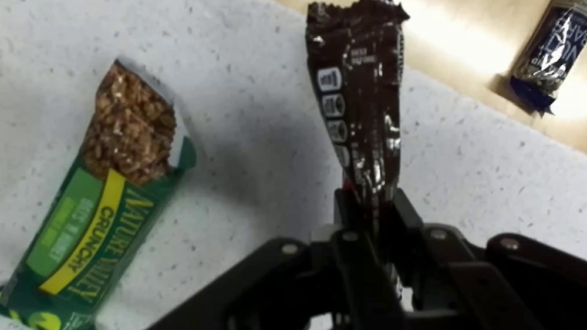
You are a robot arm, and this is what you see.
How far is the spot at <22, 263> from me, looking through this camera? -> 188 millimetres
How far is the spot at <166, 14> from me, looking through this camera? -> 182 millimetres
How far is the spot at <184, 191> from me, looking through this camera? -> 203 millimetres
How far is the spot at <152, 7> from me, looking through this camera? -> 181 millimetres
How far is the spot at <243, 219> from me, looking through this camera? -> 207 millimetres
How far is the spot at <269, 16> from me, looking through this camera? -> 182 millimetres
